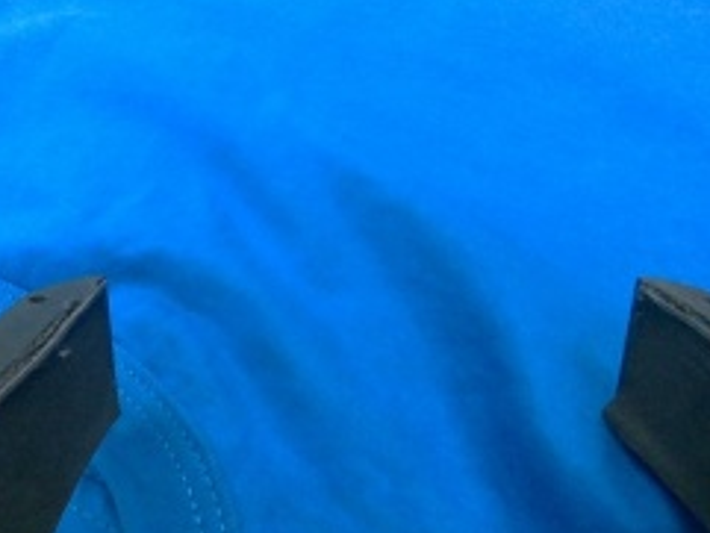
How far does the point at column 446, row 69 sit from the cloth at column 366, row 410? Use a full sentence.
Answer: The point at column 446, row 69 lies at a distance from the cloth at column 366, row 410 of about 0.092 m.
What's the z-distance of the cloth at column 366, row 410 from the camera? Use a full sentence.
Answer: From the lens, the cloth at column 366, row 410 is about 0.113 m away.
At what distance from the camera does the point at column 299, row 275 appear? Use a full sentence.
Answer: From the lens, the point at column 299, row 275 is about 0.129 m away.
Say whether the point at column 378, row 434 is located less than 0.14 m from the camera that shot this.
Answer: Yes
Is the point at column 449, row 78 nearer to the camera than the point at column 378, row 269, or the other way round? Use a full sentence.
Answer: Between the point at column 378, row 269 and the point at column 449, row 78, the one more in the foreground is the point at column 378, row 269.
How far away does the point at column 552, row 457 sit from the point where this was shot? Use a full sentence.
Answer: Along the camera's viewing axis, the point at column 552, row 457 is 0.108 m out.
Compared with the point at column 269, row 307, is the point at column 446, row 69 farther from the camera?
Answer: Yes
